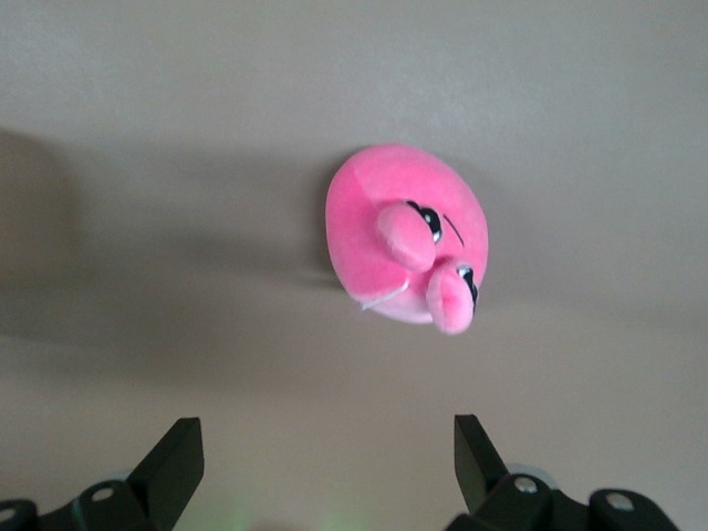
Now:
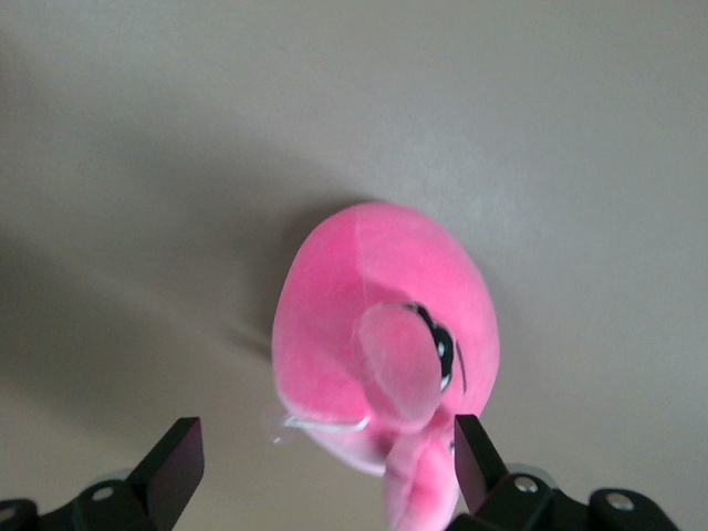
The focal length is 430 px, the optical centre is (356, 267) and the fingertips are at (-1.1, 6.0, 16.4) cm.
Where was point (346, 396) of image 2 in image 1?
[390, 272]
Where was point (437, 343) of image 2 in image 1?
[424, 215]
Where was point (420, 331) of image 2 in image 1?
[410, 212]
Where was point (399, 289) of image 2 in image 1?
[396, 197]
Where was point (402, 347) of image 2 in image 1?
[403, 223]
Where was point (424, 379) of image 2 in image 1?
[421, 236]
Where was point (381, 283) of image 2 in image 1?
[383, 198]
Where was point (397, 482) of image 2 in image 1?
[434, 302]
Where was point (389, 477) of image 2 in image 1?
[430, 303]
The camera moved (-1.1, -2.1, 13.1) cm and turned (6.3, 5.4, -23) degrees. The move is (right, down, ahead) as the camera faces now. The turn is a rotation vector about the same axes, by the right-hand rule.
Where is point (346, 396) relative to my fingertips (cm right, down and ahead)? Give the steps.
Same point in image 1: (390, 272)
Lens distortion: small
Corrected for the turn = (390, 272) rotated by (-6.3, -5.4, 23) degrees = (336, 323)
Shift in y = 323 - 396 = -73 px
Pixels from centre = 323 - 267 = 56 px
Depth = (focal length * move down - pixels from centre * move ahead) / shift = (430 * (-2.1) - 56 * 13.1) / (-73) = (-903 - 733.6) / (-73) = -1636.6 / (-73) = 22.4 cm
Right of the camera = (x - centre x) * depth / focal length = (346 - 356) * 22.4 / 430 = -0.5 cm
Down from the camera = (y - centre y) * depth / focal length = (396 - 267) * 22.4 / 430 = 6.7 cm
From the fingertips = (right, down, depth) - fingertips = (-0.5, 6.7, 22.4) - (-1.1, 6.0, 16.4) = (0.6, 0.7, 6.0) cm
Between the fingers? no
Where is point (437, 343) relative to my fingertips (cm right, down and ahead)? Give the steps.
Same point in image 1: (424, 215)
Lens distortion: small
Corrected for the turn = (424, 215) rotated by (-6.3, -5.4, 23) degrees = (389, 284)
Shift in y = 284 - 343 = -59 px
Pixels from centre = 284 - 267 = 17 px
Depth = (focal length * move down - pixels from centre * move ahead) / shift = (430 * (-2.1) - 17 * 13.1) / (-59) = (-903 - 222.7) / (-59) = -1125.7 / (-59) = 19.1 cm
Right of the camera = (x - centre x) * depth / focal length = (437 - 356) * 19.1 / 430 = 3.6 cm
Down from the camera = (y - centre y) * depth / focal length = (343 - 267) * 19.1 / 430 = 3.4 cm
From the fingertips = (right, down, depth) - fingertips = (3.6, 3.4, 19.1) - (-1.1, 6.0, 16.4) = (4.7, -2.6, 2.7) cm
Between the fingers? no
